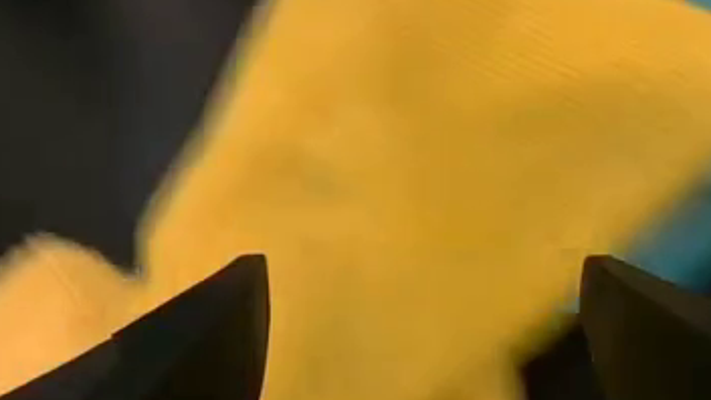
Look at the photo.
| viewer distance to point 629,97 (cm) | 14.2 |
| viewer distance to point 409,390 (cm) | 15.5 |
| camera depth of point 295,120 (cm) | 16.8 |
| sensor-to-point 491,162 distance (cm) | 15.4 |
